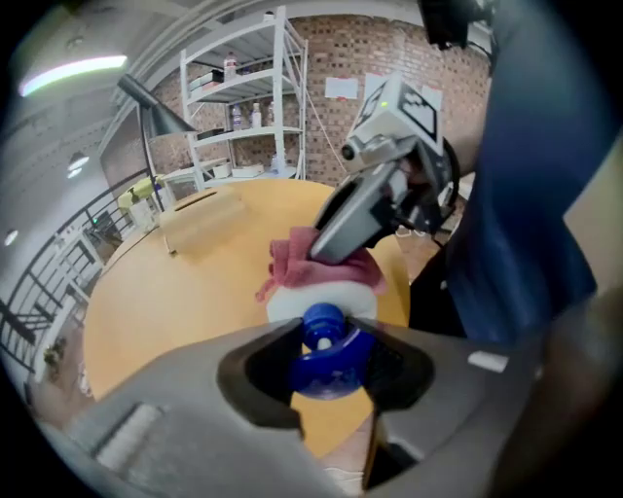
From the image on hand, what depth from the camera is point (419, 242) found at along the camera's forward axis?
1483 mm

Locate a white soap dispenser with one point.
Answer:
(321, 302)

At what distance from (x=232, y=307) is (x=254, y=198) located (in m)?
0.43

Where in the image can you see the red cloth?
(311, 268)

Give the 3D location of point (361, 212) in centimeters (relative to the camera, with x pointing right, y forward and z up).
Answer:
(3.1, 10.1, 2.4)

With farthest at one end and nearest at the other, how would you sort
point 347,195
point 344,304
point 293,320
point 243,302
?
point 243,302
point 347,195
point 344,304
point 293,320

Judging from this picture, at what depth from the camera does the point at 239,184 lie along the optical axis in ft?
2.16

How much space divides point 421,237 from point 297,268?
1920 millimetres

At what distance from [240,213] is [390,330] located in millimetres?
455

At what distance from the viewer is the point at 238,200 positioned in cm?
38.5

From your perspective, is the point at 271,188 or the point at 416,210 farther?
the point at 271,188

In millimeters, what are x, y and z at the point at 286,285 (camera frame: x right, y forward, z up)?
(-23, 106, -29)

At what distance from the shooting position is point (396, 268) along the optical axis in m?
0.26

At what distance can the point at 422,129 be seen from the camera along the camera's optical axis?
3.18 inches

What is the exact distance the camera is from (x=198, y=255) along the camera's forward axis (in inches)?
11.21

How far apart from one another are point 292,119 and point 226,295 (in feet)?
5.58

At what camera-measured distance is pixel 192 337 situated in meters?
0.16

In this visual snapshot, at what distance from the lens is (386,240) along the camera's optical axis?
1.082 ft

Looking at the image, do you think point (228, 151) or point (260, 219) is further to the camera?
point (228, 151)
